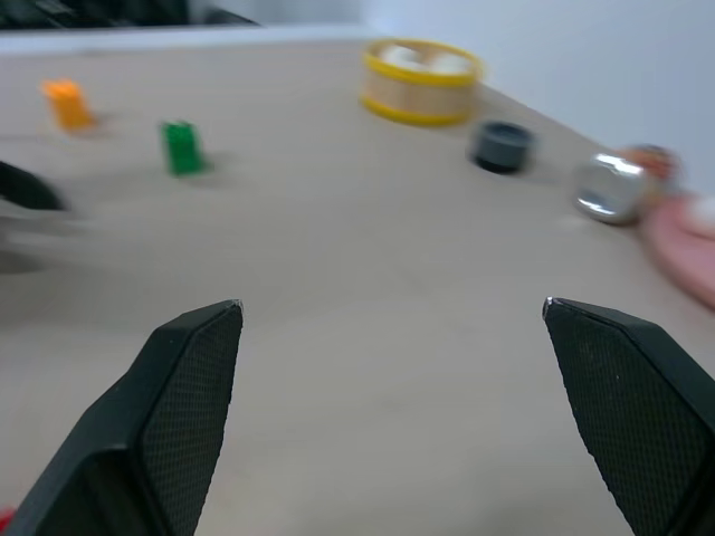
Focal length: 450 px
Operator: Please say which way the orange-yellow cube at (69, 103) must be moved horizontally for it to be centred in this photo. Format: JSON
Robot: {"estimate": "right"}
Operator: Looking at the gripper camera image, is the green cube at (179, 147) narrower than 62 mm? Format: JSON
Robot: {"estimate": true}
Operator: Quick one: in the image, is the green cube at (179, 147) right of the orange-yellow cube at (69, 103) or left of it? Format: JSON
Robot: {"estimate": "right"}
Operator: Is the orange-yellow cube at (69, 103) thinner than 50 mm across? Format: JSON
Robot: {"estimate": true}
